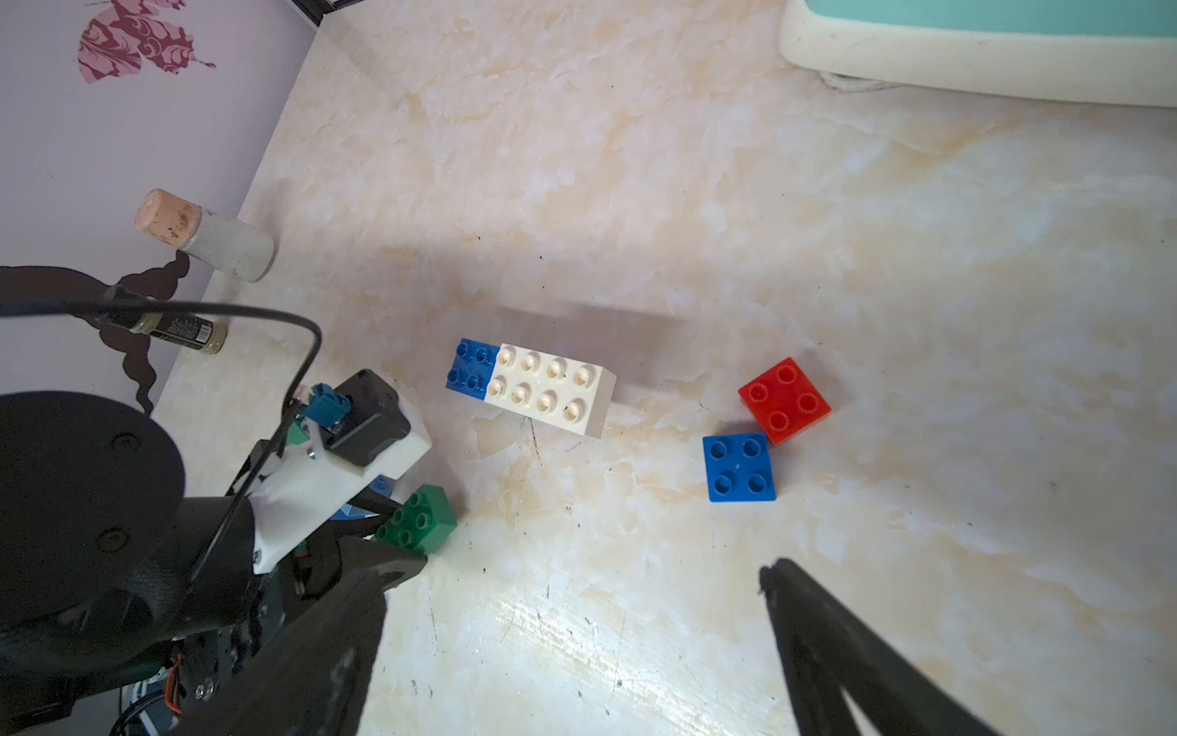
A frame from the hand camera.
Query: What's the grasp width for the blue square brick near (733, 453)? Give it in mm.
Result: 32mm
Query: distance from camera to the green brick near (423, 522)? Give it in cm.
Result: 28.6cm
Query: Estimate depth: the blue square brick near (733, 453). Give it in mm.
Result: 221mm
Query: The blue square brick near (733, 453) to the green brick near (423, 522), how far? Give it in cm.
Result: 20.9cm
